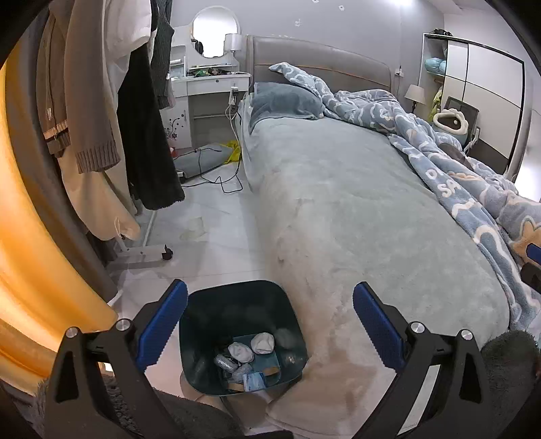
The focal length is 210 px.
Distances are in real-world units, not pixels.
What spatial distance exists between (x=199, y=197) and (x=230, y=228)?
1.122 feet

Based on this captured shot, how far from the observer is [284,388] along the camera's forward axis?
296mm

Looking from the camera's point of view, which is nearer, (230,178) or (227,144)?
(230,178)

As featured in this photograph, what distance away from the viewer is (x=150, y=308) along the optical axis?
7.7 centimetres

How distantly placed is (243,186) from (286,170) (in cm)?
74.7

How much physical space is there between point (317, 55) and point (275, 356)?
2091mm

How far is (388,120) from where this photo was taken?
0.812 meters

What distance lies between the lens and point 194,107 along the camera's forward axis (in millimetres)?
1530

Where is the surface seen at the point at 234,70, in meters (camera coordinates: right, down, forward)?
(-0.291, -1.321, 1.429)

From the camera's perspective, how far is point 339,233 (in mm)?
317

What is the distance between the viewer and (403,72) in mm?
1537

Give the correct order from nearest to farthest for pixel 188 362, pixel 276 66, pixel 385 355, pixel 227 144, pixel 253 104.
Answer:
pixel 385 355 < pixel 188 362 < pixel 253 104 < pixel 276 66 < pixel 227 144

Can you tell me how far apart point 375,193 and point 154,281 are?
31.46 inches

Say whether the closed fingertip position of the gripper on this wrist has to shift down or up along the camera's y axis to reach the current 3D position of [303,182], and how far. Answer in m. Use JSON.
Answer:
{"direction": "up", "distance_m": 0.124}

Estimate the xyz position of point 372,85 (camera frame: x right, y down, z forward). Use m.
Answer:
(1.043, -1.364, 1.536)

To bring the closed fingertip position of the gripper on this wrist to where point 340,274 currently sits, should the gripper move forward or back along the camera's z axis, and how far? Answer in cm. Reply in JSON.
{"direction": "forward", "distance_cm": 13.4}

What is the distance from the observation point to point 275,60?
1.338m

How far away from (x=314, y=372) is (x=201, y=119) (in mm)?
1882

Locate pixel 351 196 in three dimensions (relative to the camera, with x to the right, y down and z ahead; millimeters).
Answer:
(169, -53, 391)

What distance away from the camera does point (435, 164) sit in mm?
498

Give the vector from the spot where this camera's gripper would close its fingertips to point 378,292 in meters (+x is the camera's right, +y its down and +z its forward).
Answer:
(0.139, 0.053, 0.092)

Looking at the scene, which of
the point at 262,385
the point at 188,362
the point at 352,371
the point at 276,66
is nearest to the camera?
the point at 352,371

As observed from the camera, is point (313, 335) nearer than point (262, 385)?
Yes

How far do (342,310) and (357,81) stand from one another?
2.082 metres

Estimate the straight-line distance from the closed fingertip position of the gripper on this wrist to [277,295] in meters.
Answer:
0.301

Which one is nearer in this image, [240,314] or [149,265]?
[240,314]

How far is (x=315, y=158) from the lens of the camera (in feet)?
1.776
